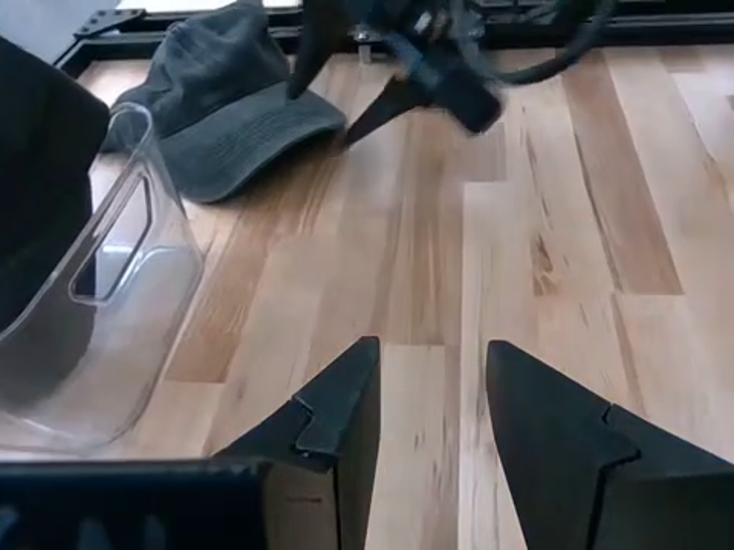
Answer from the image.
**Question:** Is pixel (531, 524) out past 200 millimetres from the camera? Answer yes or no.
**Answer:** no

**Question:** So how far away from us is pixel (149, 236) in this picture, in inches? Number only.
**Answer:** 11.5

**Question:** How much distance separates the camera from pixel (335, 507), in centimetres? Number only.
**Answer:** 6.2

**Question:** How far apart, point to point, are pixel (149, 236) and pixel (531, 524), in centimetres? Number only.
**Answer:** 26.8

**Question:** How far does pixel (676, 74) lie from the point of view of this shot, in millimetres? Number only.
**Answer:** 439

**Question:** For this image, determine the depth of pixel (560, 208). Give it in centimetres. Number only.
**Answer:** 34.7

